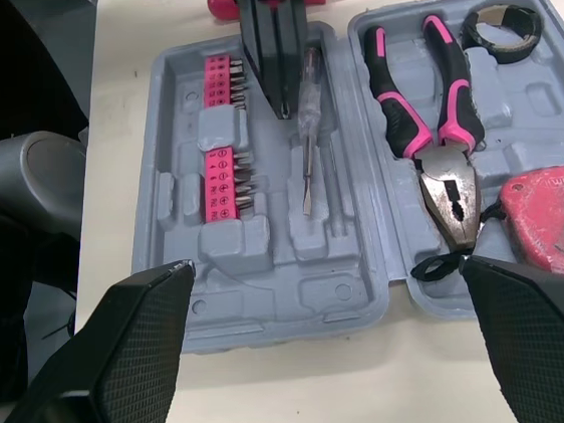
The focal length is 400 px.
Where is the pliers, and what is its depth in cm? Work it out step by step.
Location: (450, 186)
Edge pixels: (390, 145), (481, 122)
Size in pixels = √((481 − 390)² + (145 − 122)²) = 94 px
Physical size ≈ 4.8 cm
Depth = focal length × physical size ÷ size in pixels = 400 × 4.8 ÷ 94 = 20.4 cm
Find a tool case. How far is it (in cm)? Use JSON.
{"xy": [284, 274], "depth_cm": 19.2}
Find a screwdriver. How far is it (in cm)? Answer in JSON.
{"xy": [309, 116], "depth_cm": 22.3}
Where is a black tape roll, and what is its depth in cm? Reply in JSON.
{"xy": [523, 21], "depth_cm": 23.7}
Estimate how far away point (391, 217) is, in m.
0.188
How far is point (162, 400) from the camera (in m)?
0.077
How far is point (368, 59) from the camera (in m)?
0.236
